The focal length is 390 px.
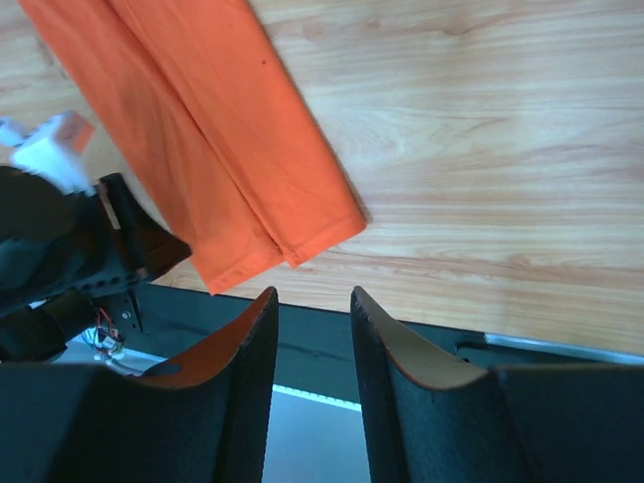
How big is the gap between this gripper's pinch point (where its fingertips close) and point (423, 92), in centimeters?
21.4

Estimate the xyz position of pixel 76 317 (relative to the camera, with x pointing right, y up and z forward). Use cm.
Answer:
(-32.9, -10.6, 52.7)

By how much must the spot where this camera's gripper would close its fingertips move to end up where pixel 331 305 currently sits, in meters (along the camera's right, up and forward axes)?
(0.016, -0.049, 0.261)

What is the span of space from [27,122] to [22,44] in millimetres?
92

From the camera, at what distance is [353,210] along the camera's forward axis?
34.9 cm

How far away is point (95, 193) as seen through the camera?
0.317 metres

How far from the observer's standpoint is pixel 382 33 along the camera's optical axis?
11.42 inches

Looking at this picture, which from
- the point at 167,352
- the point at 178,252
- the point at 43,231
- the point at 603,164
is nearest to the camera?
the point at 43,231

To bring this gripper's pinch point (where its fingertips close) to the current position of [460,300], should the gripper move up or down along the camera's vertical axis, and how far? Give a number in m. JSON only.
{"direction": "down", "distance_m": 0.035}

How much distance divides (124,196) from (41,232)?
0.383ft

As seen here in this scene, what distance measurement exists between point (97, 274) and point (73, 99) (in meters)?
0.232

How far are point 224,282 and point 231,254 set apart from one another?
4.1cm

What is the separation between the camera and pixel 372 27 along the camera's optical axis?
0.291 m

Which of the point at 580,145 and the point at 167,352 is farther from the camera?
the point at 167,352

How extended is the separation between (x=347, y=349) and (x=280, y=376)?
0.352ft

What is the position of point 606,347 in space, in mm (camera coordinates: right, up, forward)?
(239, -89, 318)

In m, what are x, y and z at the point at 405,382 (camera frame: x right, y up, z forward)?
(0.014, -0.022, 0.060)

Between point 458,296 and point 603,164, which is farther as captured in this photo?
point 458,296

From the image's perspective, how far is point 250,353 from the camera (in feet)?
0.277

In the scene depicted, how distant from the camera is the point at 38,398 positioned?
0.032 meters

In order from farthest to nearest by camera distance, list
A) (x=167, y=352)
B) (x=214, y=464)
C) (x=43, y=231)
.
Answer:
(x=167, y=352) → (x=43, y=231) → (x=214, y=464)

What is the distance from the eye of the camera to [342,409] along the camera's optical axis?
0.457 meters

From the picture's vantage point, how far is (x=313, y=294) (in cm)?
41.4

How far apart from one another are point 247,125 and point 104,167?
0.212 meters

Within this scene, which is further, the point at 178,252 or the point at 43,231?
the point at 178,252

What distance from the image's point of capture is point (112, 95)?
410 mm

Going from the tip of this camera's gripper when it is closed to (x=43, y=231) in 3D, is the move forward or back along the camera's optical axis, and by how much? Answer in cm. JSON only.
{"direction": "forward", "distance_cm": 7.6}
